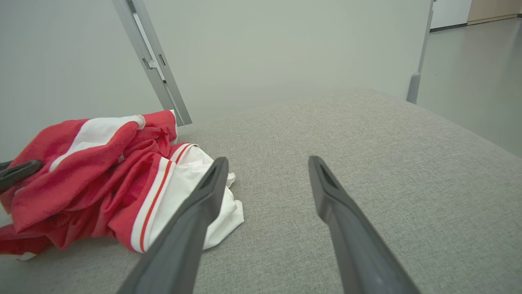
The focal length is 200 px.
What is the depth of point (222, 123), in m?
0.433
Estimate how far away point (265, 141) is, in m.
0.334
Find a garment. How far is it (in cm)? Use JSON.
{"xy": [93, 196], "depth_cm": 18.9}
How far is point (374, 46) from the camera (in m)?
0.729
